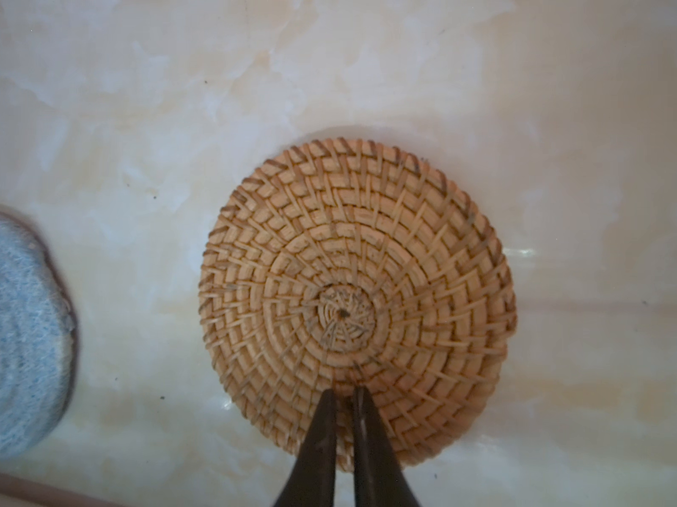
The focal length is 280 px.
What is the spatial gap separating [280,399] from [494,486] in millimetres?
77

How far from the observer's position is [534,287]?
0.288 feet

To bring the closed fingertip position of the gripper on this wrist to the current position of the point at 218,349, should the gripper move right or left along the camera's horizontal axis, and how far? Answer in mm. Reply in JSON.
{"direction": "left", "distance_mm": 46}

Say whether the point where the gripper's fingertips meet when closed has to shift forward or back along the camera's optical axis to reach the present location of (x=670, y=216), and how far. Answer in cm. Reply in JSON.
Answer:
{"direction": "back", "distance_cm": 1.7}

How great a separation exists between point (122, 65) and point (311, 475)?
147 millimetres

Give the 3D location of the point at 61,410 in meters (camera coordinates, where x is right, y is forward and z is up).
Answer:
(-0.127, 0.135, -0.067)

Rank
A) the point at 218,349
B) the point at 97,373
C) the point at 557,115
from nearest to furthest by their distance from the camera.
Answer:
the point at 557,115, the point at 218,349, the point at 97,373

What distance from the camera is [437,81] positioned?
0.09 metres

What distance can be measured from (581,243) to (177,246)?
5.54 inches

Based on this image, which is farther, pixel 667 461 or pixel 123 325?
pixel 123 325

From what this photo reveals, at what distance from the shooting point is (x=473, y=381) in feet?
0.29

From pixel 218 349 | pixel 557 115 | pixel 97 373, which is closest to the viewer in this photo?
pixel 557 115

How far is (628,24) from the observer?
0.250 ft

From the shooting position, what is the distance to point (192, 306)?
0.12 metres

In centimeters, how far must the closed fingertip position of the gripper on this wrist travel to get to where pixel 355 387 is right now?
0.8

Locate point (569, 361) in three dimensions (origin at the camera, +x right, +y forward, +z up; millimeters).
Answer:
(72, 88, -31)

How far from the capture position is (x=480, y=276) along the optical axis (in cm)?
8.6

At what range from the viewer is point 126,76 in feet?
0.36

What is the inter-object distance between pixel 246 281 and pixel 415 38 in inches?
3.73

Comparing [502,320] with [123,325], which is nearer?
[502,320]

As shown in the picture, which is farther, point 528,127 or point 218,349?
point 218,349

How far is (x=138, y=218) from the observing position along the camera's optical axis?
11.7 cm

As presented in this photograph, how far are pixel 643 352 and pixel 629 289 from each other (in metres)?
0.02

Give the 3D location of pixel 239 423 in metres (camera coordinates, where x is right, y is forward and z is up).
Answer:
(-0.039, 0.116, -0.063)

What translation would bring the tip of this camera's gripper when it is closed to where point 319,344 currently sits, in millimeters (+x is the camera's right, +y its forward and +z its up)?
(-7, 3, 18)

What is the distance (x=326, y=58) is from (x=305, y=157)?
3.3 centimetres

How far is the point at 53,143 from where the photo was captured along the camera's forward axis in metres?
0.12
